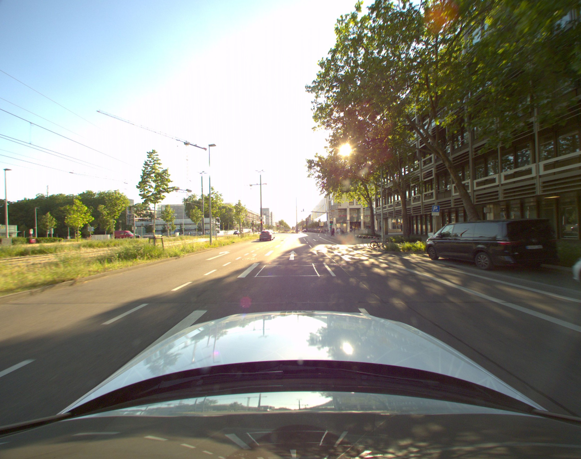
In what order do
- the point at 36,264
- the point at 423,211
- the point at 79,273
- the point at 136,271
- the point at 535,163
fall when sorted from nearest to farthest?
the point at 79,273, the point at 136,271, the point at 36,264, the point at 535,163, the point at 423,211

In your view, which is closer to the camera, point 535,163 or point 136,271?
point 136,271

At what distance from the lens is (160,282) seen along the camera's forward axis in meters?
6.43

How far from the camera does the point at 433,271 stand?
8.10 metres

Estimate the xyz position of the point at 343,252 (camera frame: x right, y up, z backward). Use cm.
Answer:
(340, -168, -1505)

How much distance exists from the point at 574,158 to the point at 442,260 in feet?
36.1

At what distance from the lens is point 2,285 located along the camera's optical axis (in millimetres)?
5213

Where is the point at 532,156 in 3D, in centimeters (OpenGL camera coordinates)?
(1671, 492, -1524)

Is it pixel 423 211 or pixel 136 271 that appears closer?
pixel 136 271

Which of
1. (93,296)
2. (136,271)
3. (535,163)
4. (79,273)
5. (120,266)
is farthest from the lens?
(535,163)

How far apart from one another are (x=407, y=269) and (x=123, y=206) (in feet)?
90.9

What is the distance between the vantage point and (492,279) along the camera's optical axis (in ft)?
22.1

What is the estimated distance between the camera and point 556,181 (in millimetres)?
13017

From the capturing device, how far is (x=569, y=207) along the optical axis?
1862 cm

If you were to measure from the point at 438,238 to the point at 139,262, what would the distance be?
1416 centimetres

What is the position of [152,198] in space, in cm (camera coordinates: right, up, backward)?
(-823, 172, -1262)

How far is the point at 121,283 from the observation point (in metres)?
6.35

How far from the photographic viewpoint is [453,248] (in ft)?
32.0

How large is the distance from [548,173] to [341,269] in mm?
15373

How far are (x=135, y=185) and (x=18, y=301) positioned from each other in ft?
28.7

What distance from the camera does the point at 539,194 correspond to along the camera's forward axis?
45.6 feet

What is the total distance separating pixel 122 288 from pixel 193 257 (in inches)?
258

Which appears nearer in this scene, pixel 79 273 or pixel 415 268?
pixel 79 273
